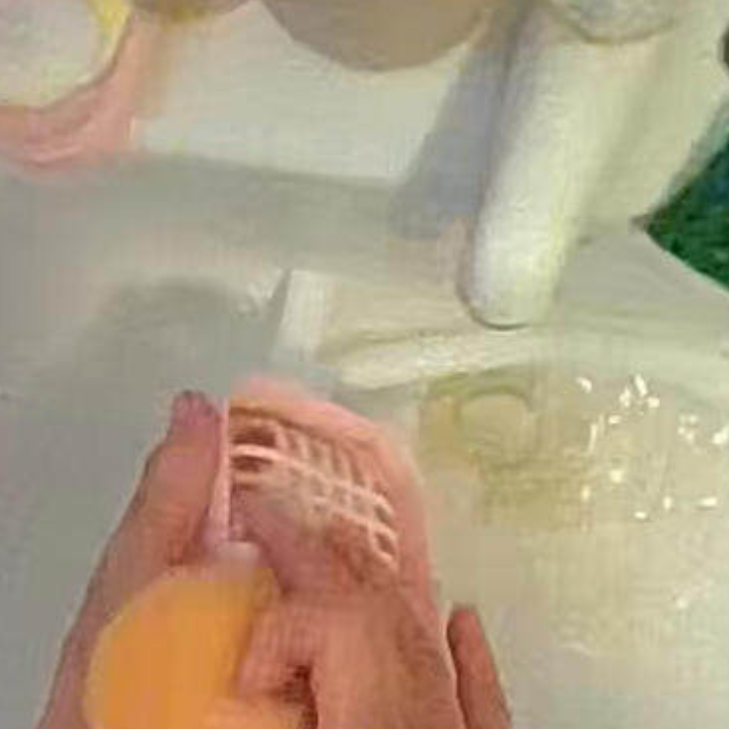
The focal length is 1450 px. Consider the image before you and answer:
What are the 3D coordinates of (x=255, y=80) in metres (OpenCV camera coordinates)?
(-0.035, -0.090, 0.465)

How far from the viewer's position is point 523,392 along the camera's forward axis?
579 millimetres

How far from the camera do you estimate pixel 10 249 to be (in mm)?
527

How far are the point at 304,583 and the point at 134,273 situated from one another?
0.211 metres

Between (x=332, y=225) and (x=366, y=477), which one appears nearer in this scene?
(x=366, y=477)

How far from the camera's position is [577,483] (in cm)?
57.6

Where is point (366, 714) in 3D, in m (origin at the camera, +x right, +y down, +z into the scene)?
(0.001, 0.088, 0.363)

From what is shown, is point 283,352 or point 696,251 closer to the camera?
point 696,251

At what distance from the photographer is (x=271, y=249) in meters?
0.595

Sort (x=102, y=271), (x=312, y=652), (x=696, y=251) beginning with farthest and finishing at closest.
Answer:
(x=102, y=271), (x=696, y=251), (x=312, y=652)

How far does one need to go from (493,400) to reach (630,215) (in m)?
0.144

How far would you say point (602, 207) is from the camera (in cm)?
45.0

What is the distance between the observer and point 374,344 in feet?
1.859

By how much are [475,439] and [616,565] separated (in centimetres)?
7.3

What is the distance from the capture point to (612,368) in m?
0.572

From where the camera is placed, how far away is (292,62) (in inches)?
18.26

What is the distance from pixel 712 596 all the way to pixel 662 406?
0.244ft

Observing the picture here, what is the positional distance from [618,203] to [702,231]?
2.6cm

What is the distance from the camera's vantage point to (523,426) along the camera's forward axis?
579mm

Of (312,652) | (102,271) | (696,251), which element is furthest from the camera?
(102,271)

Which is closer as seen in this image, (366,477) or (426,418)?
(366,477)

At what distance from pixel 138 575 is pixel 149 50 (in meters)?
0.164

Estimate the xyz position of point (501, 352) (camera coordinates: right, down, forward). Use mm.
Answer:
(53, -4, 577)
